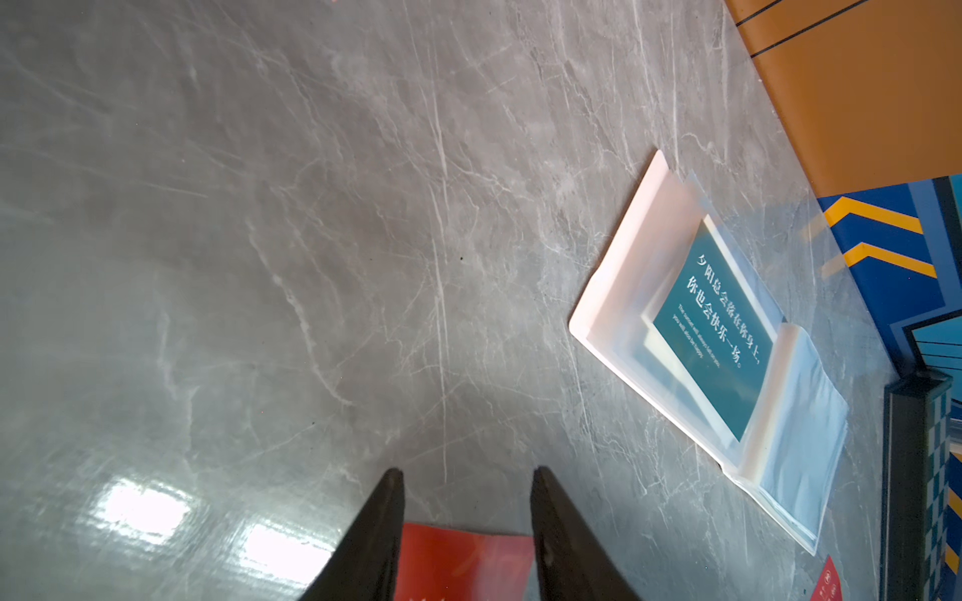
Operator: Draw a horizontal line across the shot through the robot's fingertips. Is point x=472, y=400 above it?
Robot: yes
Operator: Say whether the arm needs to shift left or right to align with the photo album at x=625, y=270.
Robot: right
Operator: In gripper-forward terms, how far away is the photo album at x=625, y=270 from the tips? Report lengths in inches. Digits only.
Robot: 6.0
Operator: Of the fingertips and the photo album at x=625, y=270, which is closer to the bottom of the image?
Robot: the fingertips
